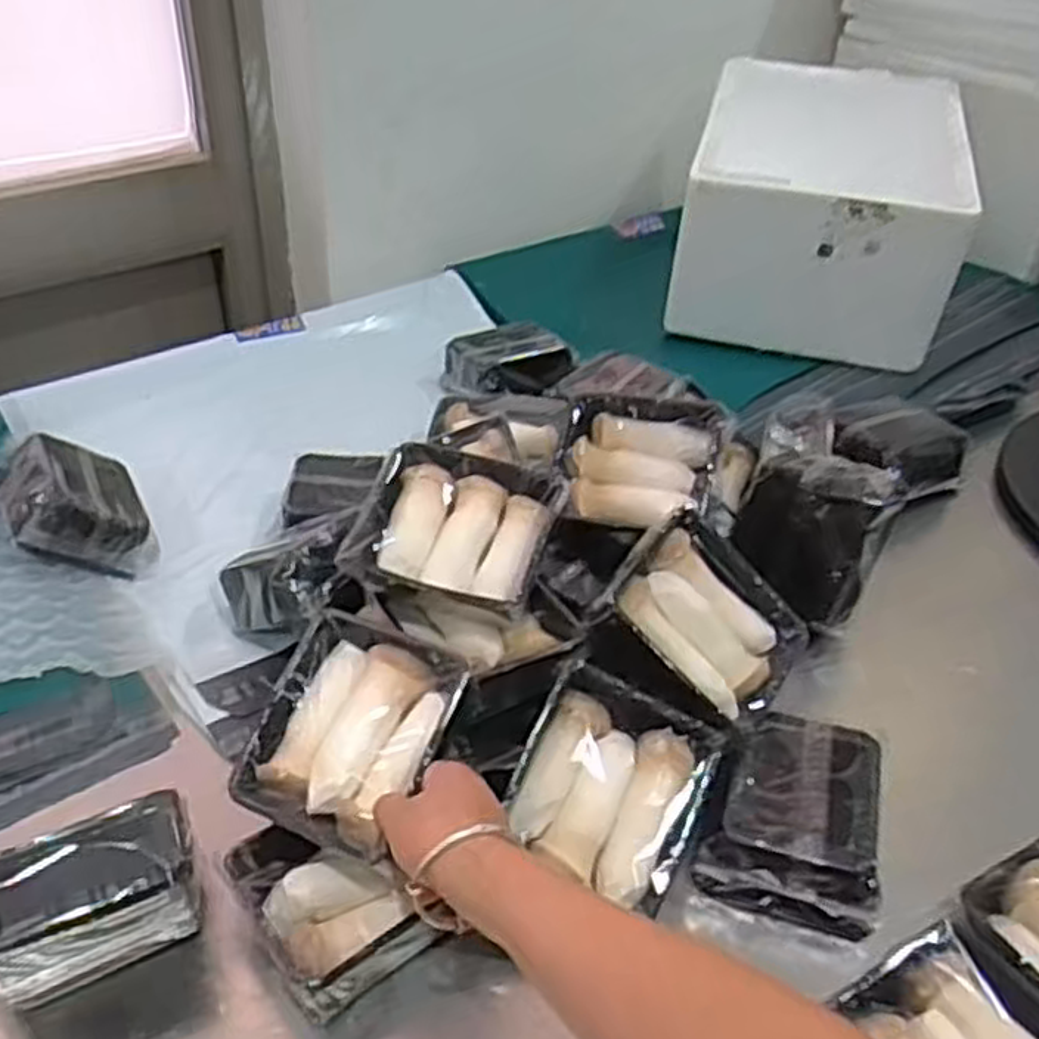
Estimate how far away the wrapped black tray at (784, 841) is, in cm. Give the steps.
Edge pixels: (784, 714), (786, 924)
True span ≈ 14.6 cm
Span in the image = sqrt((786 - 784)^2 + (924 - 714)^2) = 210 px
Focal length ≈ 1000 px
Depth = focal length * true span / span in the image = 1000 * 14.6 / 210 = 69.5 cm
